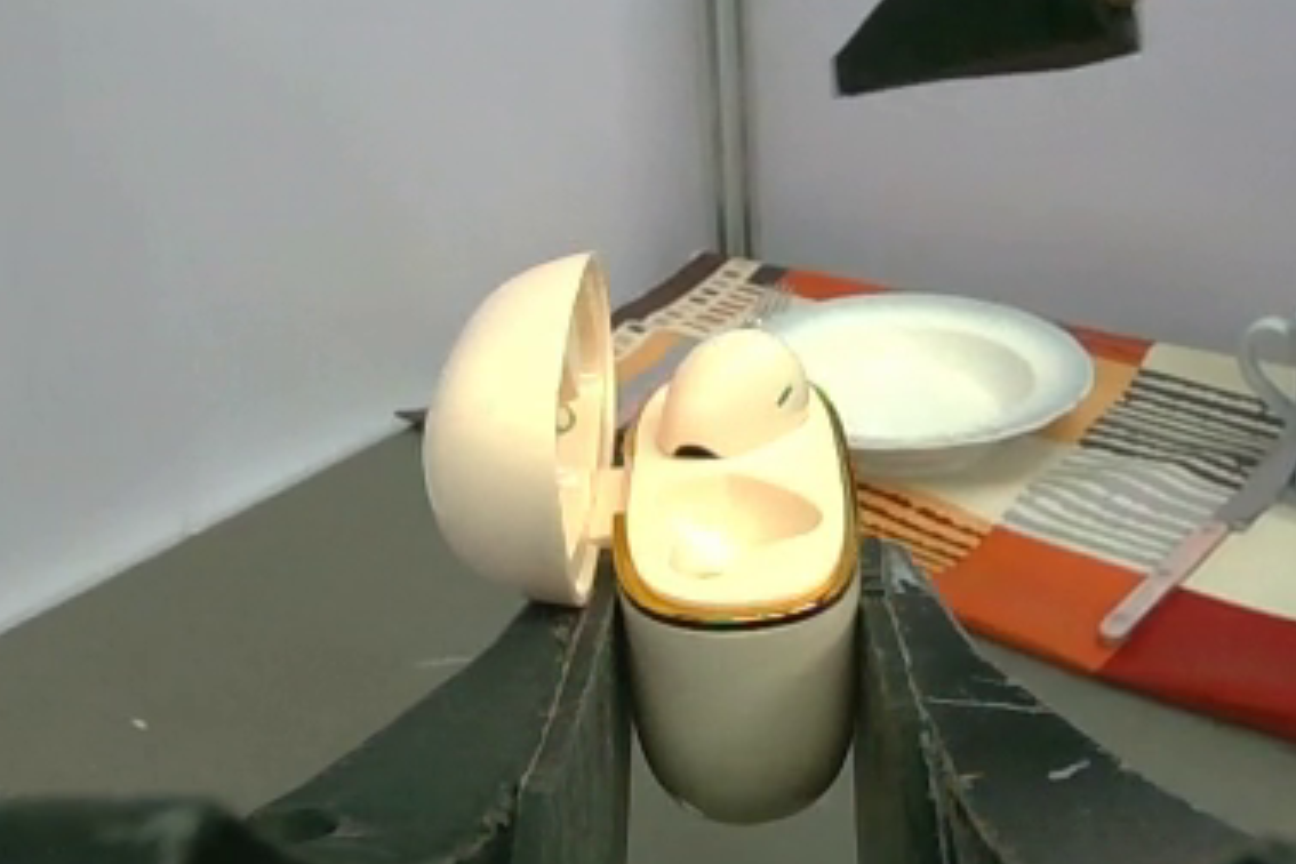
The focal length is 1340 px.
**Question:** If the wrist rolled 180 degrees so the camera is upside down, would the pale earbud @ (738,392) show up to the left or right of the lid?
**Answer:** Left

**Question:** From the camera's view, to catch the pale earbud @ (738,392) before it topples sideways into the lid, put the support on its right or left side?
**Answer:** Left

